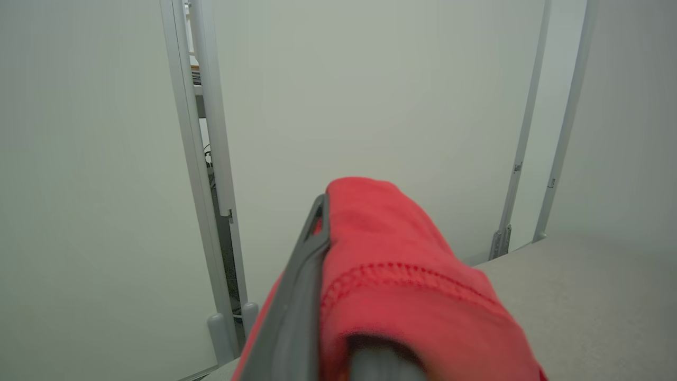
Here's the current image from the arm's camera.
Operator: From the camera, how far is pixel 445,59?
A. 119.4 centimetres B. 68.5 centimetres
Robot: B
Operator: How far does pixel 479,205 lie from the point of view of this shot?
A. 186.2 centimetres B. 99.1 centimetres
Robot: B
Operator: Would you say pixel 180,318 sits under 100 centimetres away from the camera?
A. No B. Yes
Robot: B
Operator: How far apart are pixel 180,318 and pixel 479,205 in real space, point to point?
A. 346.9 centimetres B. 102.8 centimetres C. 637.2 centimetres D. 188.8 centimetres
Robot: B
